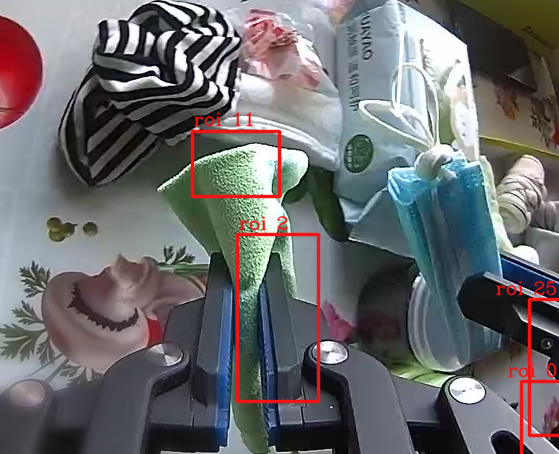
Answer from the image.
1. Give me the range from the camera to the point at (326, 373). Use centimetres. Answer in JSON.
{"estimate_cm": 8.0}
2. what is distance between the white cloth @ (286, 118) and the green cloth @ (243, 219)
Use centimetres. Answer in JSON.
{"estimate_cm": 15.0}
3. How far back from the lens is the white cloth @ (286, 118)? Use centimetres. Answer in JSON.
{"estimate_cm": 24.6}
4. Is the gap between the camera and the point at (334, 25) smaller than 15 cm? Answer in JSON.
{"estimate": false}
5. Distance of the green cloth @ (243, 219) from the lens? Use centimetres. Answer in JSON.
{"estimate_cm": 10.9}
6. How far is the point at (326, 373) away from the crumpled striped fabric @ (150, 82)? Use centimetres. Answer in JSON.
{"estimate_cm": 14.6}
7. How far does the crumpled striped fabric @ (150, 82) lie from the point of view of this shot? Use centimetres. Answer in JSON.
{"estimate_cm": 17.6}
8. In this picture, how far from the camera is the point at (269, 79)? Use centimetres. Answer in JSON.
{"estimate_cm": 24.0}
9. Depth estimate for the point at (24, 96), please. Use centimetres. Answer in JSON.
{"estimate_cm": 19.0}
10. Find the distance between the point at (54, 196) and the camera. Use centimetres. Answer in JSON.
{"estimate_cm": 19.7}
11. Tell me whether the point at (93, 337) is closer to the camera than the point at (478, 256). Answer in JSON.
{"estimate": false}
